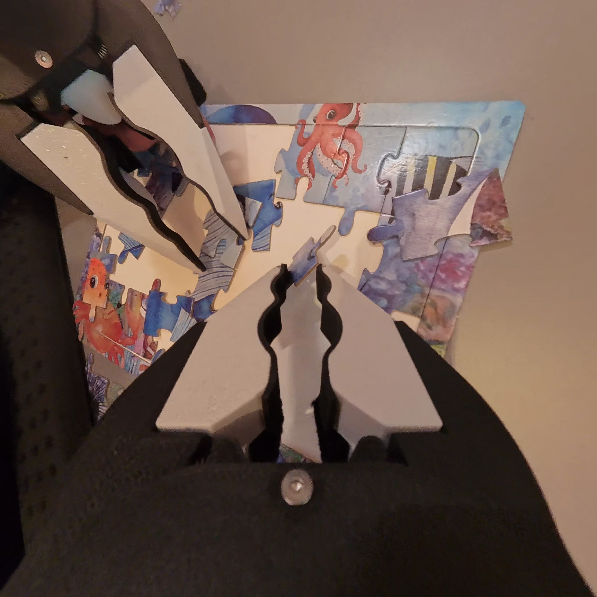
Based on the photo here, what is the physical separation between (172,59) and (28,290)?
0.833ft

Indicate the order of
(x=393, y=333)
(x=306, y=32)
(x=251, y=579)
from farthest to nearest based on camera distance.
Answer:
(x=306, y=32)
(x=393, y=333)
(x=251, y=579)

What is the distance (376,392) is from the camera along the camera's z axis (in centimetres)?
7.1

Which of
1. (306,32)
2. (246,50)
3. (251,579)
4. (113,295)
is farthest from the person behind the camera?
(113,295)

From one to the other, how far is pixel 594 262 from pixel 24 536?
0.423 meters

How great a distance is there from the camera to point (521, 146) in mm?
124

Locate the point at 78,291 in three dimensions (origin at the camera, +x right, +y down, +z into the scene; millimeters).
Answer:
(-206, -7, 263)

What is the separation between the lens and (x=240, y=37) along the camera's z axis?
0.201 m

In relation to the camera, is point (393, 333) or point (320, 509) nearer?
point (320, 509)

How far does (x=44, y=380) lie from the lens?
0.238 meters

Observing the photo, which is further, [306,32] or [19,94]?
[306,32]

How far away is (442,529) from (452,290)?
0.108 m

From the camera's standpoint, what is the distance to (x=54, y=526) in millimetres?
49

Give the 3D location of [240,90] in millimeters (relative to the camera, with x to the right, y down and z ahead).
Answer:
(-41, -148, 197)

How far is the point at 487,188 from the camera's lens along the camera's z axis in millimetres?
129

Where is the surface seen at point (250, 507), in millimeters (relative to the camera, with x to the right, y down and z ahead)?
(-8, 35, 47)

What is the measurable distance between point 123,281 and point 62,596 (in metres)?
0.236

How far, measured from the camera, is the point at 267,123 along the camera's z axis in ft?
0.606

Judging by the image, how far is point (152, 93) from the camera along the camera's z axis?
0.135 metres

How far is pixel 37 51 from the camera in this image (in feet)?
0.388

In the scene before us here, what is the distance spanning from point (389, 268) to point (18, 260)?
345 millimetres

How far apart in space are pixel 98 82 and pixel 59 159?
4.5cm
